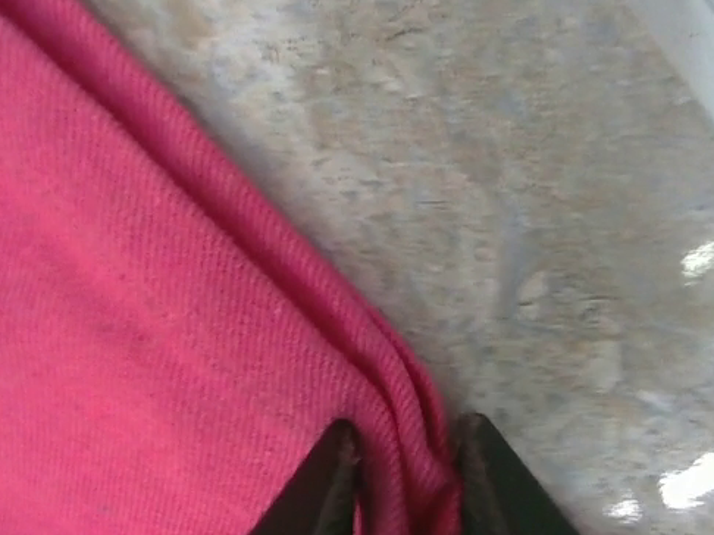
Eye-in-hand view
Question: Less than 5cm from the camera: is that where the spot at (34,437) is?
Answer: no

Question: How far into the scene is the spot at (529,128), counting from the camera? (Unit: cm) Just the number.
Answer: 8.0

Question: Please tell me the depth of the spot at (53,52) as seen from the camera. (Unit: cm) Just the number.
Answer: 9.1

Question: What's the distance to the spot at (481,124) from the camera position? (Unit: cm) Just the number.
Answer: 8.1

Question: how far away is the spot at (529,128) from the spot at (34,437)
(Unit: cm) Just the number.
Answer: 10.7

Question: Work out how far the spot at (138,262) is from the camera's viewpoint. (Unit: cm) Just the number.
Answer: 9.5

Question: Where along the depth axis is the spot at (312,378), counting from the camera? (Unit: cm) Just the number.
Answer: 9.5

